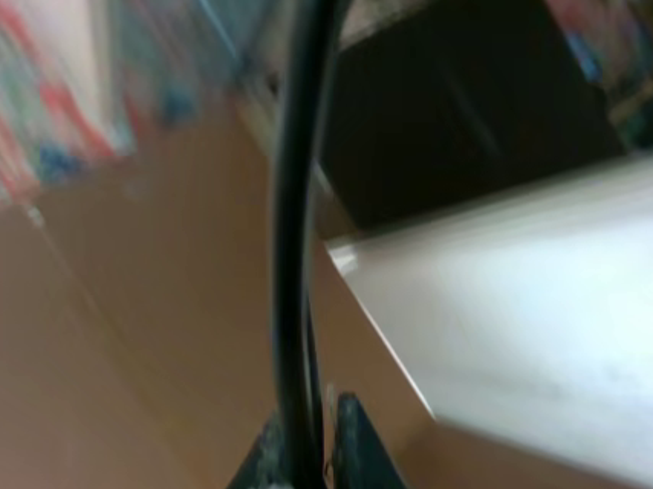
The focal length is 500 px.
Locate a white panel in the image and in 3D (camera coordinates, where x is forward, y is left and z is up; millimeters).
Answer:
(609,312), at (517, -297, -71)

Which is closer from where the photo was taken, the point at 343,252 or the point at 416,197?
the point at 343,252

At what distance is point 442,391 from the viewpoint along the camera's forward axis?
945 millimetres

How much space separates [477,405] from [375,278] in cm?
28.2

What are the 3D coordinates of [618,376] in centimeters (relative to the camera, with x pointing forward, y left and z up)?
(55.7, -33.0, -14.9)

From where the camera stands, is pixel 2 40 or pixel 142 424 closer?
pixel 142 424

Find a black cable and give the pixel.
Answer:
(305,190)

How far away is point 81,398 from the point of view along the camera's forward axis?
31.67 inches

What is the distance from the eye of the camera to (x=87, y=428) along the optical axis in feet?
2.635

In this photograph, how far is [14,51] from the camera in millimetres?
1509

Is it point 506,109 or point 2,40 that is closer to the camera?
point 506,109

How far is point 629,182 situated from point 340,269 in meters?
0.643

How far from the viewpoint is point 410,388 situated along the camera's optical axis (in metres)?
1.052

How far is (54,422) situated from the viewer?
78.6 cm

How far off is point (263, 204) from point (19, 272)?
0.431 meters

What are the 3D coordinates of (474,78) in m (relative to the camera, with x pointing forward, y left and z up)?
(1.143, -0.346, 0.387)

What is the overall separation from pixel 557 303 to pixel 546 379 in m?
0.151

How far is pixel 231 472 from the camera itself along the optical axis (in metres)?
0.884

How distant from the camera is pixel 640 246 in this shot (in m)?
0.446
